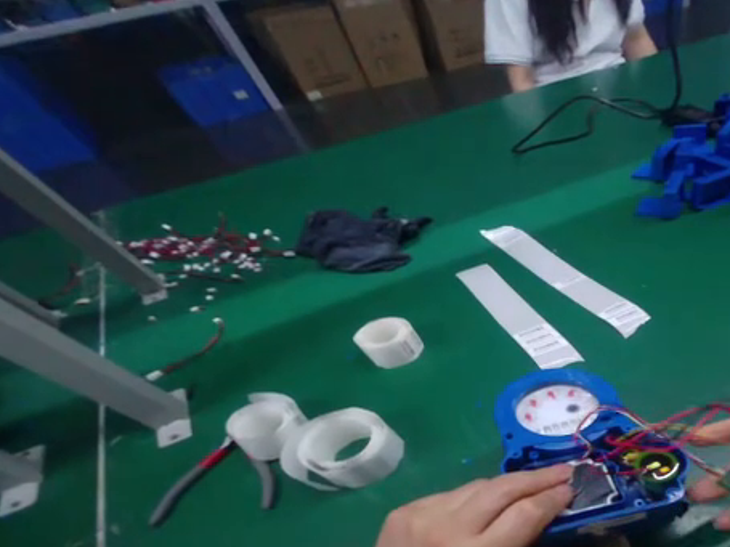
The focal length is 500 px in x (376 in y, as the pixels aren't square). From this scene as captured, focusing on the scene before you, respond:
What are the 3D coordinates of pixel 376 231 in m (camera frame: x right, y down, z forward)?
(0.023, -0.071, 0.737)

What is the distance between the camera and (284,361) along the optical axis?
0.613m

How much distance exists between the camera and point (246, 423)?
0.474 meters

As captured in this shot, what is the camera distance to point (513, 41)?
1379mm

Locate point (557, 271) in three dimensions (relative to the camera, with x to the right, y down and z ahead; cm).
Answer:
(22.1, -0.9, 56.7)

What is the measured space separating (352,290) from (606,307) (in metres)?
0.335

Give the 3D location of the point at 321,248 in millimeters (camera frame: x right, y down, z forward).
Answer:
(-47, -39, 740)

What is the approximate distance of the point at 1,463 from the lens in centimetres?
62.6

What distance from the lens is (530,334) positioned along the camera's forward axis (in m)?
0.488

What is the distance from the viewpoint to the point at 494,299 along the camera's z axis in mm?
562

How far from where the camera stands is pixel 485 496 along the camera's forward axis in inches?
9.43

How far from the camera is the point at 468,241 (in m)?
0.713

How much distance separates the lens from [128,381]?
0.560 m
